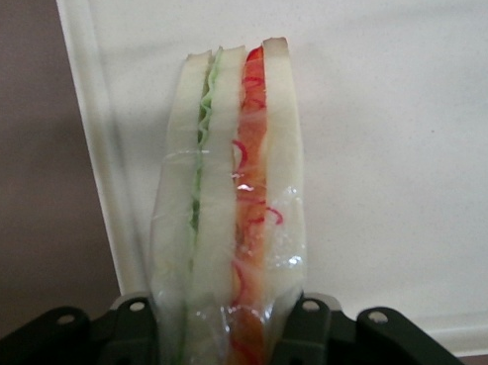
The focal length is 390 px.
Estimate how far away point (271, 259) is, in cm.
10.8
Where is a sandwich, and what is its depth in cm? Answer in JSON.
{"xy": [231, 207], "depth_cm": 11.5}
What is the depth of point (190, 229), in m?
0.11
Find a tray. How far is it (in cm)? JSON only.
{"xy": [419, 106], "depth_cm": 19.8}
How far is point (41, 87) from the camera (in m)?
0.20
